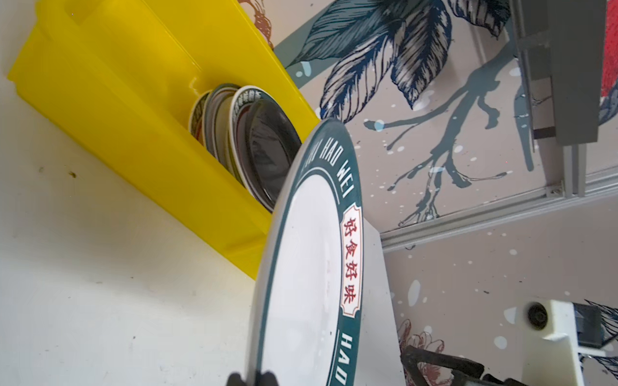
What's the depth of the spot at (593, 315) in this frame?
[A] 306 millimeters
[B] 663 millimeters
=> A
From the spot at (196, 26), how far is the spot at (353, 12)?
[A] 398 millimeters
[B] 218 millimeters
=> B
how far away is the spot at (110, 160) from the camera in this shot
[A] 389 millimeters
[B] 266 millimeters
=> B
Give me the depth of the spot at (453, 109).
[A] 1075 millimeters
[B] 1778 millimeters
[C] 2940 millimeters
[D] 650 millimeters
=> D
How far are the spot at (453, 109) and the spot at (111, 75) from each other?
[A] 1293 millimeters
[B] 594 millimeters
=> B
